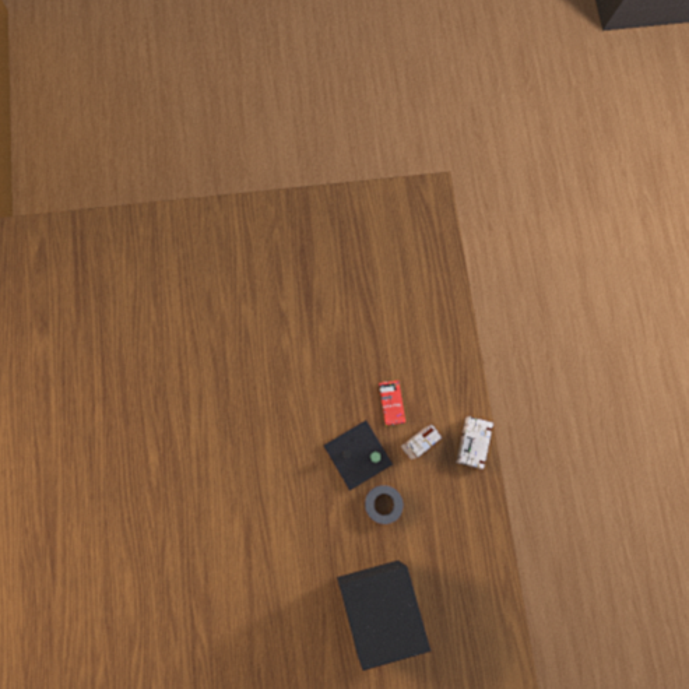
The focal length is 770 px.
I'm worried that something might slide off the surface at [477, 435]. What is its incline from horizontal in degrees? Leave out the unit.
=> 0
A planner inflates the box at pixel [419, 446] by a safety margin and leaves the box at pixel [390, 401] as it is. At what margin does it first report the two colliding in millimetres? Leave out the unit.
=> 24
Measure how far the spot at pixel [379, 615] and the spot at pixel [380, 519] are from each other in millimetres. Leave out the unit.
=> 143
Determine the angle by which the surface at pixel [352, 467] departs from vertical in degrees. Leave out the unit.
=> 90
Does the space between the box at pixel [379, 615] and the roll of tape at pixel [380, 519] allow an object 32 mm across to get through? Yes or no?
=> Yes.
